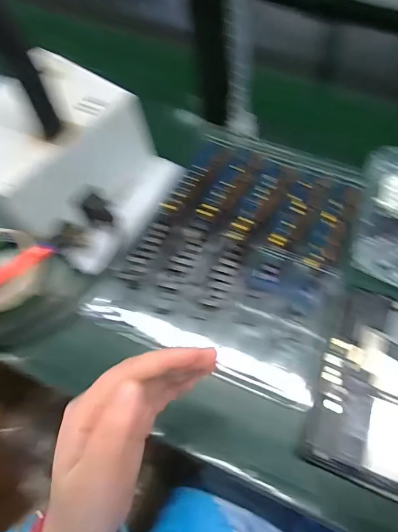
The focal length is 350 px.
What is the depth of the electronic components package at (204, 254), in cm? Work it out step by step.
Opposite edges: (81, 307), (312, 399)
True span ≈ 26.4 cm
Span in the image = √((312 − 81)² + (399 − 307)²) = 249 px
Depth = focal length × true span / span in the image = 350 × 26.4 / 249 = 37.1 cm
